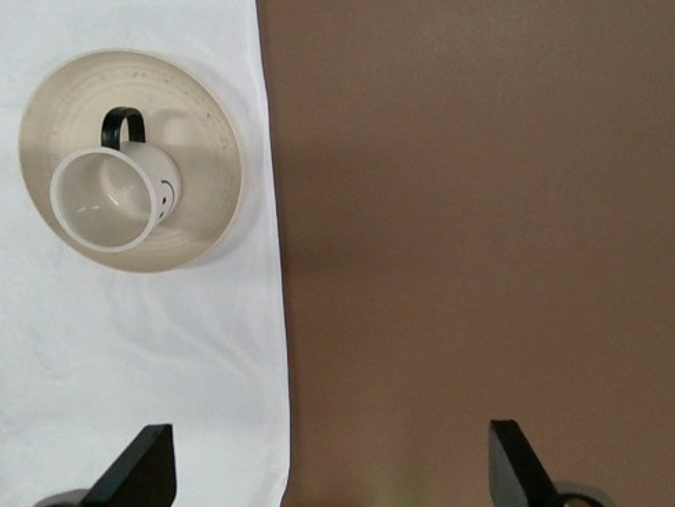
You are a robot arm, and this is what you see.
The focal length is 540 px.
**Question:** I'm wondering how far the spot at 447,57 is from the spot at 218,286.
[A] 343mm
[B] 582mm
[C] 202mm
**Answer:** A

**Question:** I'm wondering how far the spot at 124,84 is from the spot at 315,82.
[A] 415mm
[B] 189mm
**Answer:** B

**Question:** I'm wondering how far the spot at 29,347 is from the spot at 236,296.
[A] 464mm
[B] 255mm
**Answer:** B

